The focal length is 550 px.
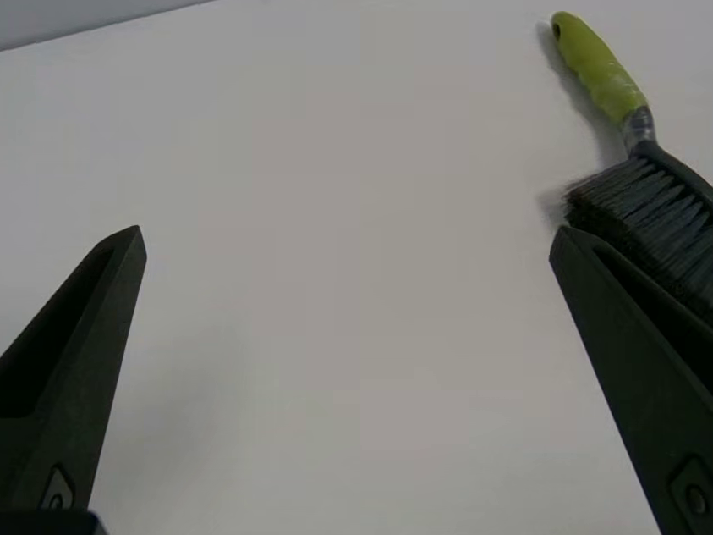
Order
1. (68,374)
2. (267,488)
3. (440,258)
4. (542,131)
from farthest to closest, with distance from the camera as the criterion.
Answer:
(542,131) > (440,258) > (267,488) > (68,374)

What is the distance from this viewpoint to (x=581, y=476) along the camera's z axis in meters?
0.328

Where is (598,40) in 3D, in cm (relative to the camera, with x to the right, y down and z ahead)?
(18.9, -17.8, 44.2)

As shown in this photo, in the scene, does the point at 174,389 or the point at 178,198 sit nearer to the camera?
the point at 174,389

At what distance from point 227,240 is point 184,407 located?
0.121 metres

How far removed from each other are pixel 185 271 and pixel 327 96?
188 millimetres

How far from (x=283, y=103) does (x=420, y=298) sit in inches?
7.91

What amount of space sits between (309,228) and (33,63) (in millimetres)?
308

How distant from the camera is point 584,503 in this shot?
1.055 feet

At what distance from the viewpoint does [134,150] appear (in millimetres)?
426

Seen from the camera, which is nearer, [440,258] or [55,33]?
[440,258]

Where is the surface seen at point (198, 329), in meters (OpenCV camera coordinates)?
(-0.107, 0.042, 0.362)

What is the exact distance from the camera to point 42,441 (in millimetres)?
68

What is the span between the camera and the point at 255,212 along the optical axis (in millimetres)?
402

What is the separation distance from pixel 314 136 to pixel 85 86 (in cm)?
20.9

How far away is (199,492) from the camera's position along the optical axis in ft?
1.042

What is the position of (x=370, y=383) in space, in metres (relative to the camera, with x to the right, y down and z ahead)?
(0.008, 0.073, 0.349)

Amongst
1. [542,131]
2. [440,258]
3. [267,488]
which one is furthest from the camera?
[542,131]

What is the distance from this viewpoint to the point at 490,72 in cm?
46.3

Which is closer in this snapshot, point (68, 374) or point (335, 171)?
point (68, 374)

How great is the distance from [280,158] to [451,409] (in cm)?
22.4

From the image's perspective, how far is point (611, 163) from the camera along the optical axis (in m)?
0.424

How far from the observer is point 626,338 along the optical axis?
0.097 meters
